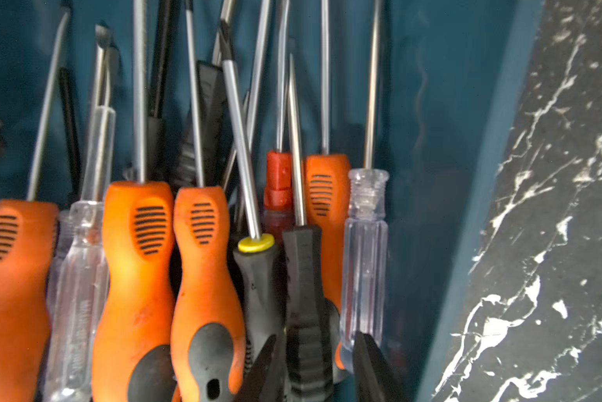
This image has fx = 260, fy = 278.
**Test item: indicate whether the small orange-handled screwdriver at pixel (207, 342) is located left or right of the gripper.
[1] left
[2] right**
[1]

